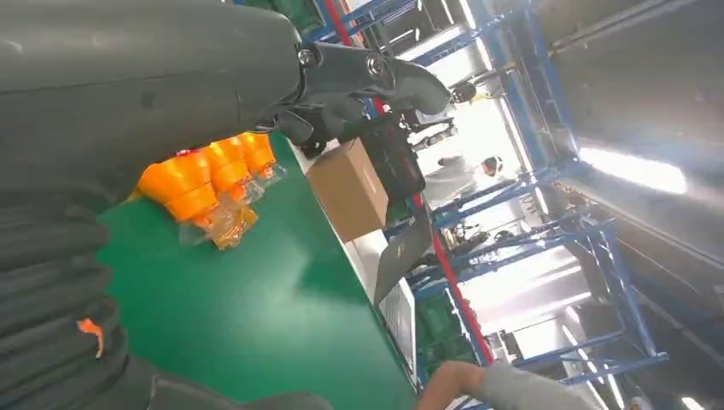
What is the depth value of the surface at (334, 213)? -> That's 98.5 centimeters.
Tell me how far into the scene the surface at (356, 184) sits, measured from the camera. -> The depth is 95.9 centimeters.
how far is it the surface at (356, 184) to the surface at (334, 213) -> About 9.8 centimeters apart.
